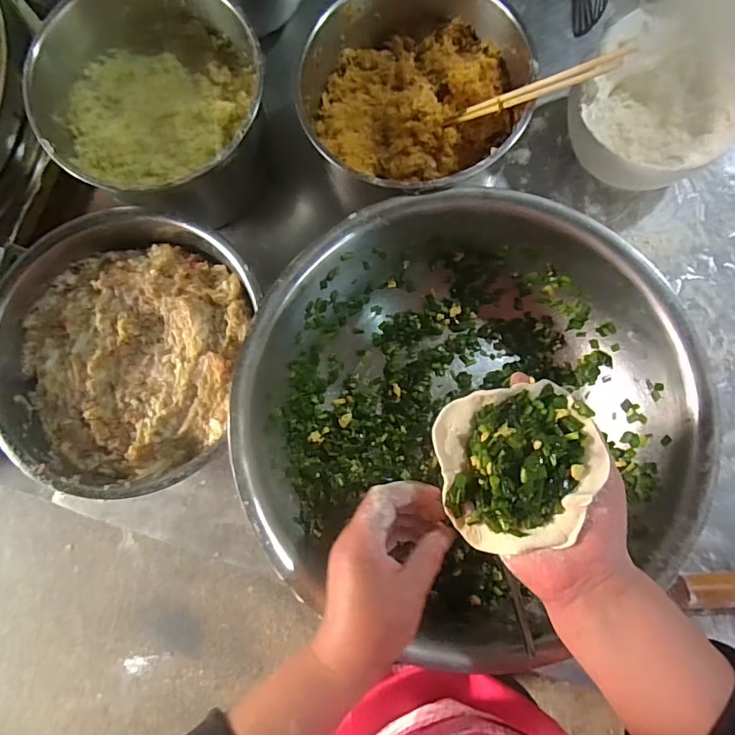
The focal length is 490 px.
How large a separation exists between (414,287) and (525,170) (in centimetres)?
19.4

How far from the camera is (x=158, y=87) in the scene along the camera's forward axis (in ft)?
1.734

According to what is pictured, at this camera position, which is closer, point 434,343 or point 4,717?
point 434,343

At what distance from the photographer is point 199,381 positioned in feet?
1.520

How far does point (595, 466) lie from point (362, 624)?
176mm

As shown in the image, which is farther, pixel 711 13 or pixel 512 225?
pixel 711 13

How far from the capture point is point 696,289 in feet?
1.664

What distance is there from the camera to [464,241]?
0.474m

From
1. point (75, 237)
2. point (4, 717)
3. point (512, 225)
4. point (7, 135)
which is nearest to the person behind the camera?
point (512, 225)

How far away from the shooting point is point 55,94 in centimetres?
48.1

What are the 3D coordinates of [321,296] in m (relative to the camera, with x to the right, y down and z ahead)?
(-0.042, -0.065, 0.458)

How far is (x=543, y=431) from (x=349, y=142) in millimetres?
358

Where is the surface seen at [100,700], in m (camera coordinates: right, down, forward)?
(-0.654, 0.817, 1.157)

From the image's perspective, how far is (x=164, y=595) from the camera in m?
1.208

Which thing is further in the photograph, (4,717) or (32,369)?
(4,717)

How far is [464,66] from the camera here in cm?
48.4

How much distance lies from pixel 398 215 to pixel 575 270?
0.563 feet

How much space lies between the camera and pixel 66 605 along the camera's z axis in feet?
4.016

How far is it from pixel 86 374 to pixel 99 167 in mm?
213

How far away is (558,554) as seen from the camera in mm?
296

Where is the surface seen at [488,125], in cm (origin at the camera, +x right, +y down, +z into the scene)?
(12.4, -24.6, 50.8)

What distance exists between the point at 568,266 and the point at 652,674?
1.075ft

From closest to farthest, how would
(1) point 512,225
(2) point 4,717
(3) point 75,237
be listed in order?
(1) point 512,225 < (3) point 75,237 < (2) point 4,717
